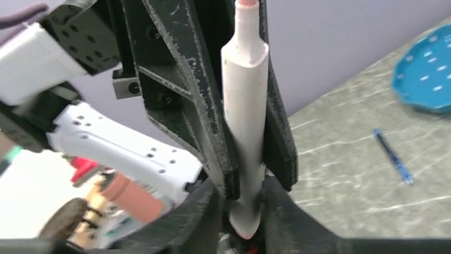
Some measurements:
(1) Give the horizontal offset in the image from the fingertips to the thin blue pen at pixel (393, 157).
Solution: right: 7.7 inches
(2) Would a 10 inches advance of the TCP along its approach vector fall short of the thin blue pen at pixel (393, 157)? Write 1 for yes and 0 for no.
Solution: 0
